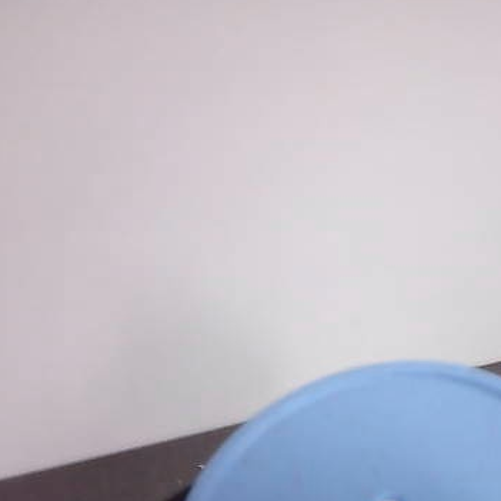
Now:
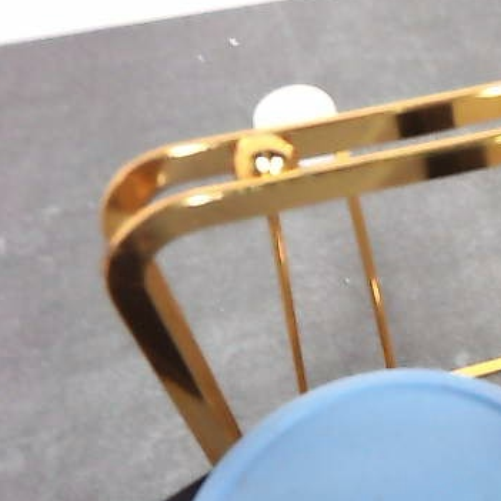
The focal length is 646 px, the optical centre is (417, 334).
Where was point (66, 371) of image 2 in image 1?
out of view
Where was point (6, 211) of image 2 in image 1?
out of view
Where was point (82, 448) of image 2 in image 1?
out of view
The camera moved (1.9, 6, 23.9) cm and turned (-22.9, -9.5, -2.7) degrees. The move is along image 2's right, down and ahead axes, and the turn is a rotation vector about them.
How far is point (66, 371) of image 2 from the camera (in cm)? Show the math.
Same point in image 1: out of view, so can't triangulate
Depth by eye ≈ 28.5 cm
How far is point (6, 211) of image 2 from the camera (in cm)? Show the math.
Same point in image 1: out of view, so can't triangulate
Depth by eye ≈ 35.2 cm
